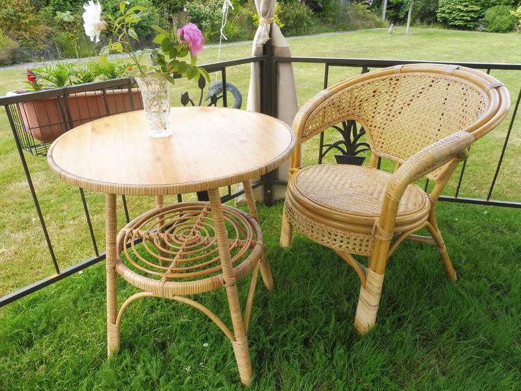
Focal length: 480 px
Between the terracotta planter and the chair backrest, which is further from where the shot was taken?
The terracotta planter.
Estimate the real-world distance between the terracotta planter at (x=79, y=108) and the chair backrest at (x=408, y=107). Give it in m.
1.22 m.
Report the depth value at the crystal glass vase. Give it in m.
1.16 m.
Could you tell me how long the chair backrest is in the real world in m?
0.66 m.
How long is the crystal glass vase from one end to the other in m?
0.15 m.
